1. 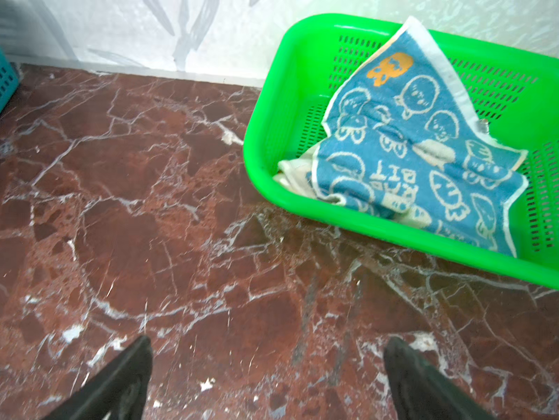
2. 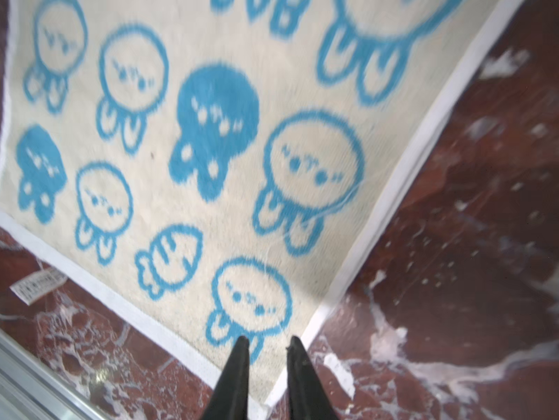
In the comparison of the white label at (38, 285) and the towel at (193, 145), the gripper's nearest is the towel.
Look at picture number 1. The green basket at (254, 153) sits 173 mm from the gripper's fingertips.
